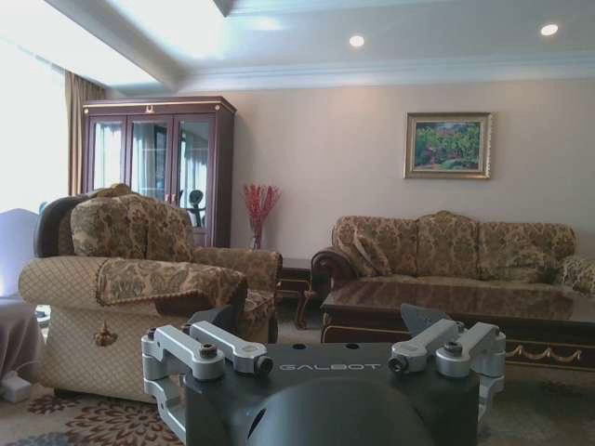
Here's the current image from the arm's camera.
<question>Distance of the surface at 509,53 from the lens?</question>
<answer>3.43 metres</answer>
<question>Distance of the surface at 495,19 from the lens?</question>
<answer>2.90 metres</answer>
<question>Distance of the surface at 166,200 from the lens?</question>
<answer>3.62 metres</answer>
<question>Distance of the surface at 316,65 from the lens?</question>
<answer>3.78 metres</answer>
